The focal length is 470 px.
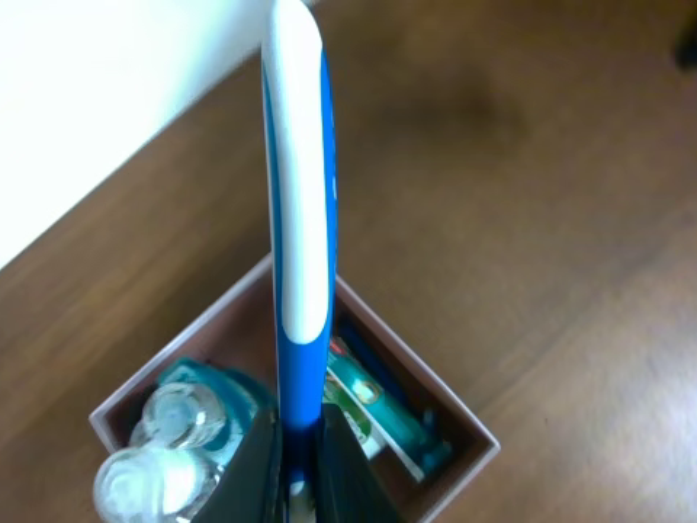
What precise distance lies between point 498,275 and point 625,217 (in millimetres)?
121

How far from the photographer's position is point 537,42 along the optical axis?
0.487 m

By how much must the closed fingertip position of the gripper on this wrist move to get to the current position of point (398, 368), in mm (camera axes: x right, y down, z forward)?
(48, 49, 276)

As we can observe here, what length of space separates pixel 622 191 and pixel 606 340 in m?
0.135

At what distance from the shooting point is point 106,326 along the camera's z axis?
1.372ft

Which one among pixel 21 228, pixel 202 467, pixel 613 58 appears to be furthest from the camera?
pixel 613 58

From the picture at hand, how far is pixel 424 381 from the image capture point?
337 mm

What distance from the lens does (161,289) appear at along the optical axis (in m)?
0.427

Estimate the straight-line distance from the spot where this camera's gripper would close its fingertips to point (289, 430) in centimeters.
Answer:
1.2

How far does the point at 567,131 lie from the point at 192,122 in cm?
36.7

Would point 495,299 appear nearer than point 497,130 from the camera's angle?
Yes

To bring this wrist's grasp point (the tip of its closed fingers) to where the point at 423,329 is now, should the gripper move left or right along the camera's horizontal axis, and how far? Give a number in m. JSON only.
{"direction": "right", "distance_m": 0.072}

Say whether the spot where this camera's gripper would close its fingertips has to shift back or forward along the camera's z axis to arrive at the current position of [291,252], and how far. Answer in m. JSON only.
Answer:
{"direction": "back", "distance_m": 0.024}

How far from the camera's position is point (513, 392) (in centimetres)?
38.7

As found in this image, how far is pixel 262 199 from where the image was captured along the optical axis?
1.477 ft

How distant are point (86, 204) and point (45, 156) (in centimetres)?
6.0

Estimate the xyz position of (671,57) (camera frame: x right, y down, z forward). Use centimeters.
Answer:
(30.5, -19.4, 47.3)

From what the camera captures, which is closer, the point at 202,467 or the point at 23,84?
the point at 202,467

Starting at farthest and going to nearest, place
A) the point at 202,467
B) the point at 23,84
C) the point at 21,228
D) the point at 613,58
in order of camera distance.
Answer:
the point at 613,58
the point at 21,228
the point at 23,84
the point at 202,467

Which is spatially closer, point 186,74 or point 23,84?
point 23,84

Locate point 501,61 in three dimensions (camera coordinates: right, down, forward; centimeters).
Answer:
(15.1, -19.9, 48.3)

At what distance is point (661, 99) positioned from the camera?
1.509 ft

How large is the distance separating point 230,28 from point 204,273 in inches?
10.29

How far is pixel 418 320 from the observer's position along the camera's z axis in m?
0.408

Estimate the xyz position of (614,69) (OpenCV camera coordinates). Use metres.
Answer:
(0.254, -0.184, 0.473)

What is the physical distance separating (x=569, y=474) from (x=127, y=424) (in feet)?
1.084

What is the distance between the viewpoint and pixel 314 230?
70 mm
